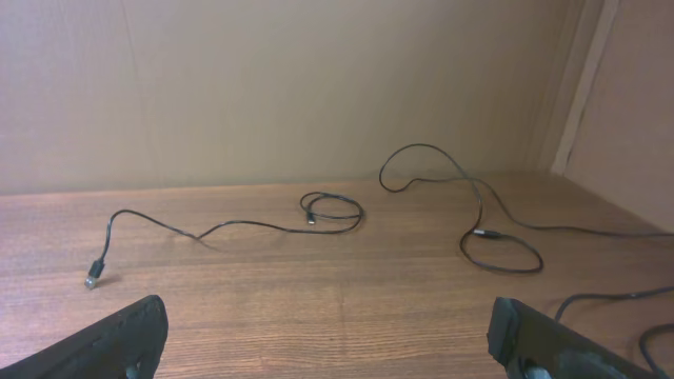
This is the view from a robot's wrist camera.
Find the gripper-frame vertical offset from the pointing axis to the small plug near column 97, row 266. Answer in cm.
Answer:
down: 16.7
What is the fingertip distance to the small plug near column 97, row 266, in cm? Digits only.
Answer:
39.5
